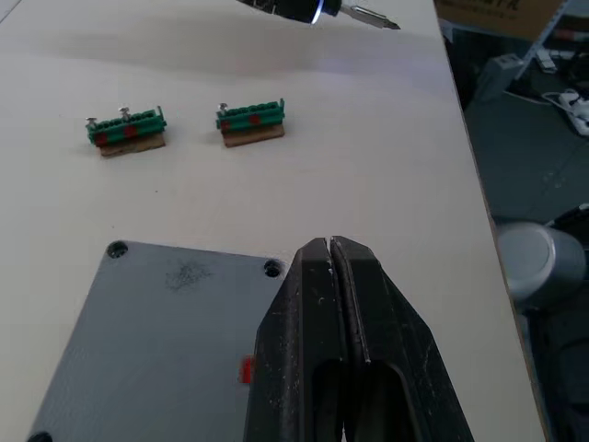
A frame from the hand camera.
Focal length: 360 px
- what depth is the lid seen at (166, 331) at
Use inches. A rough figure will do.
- about 5 in
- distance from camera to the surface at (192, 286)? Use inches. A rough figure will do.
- about 5 in
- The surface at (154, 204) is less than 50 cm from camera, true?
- yep
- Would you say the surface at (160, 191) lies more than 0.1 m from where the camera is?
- yep
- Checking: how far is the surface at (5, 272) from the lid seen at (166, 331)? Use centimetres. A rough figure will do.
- about 13 cm
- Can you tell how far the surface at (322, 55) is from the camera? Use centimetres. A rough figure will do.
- about 31 cm
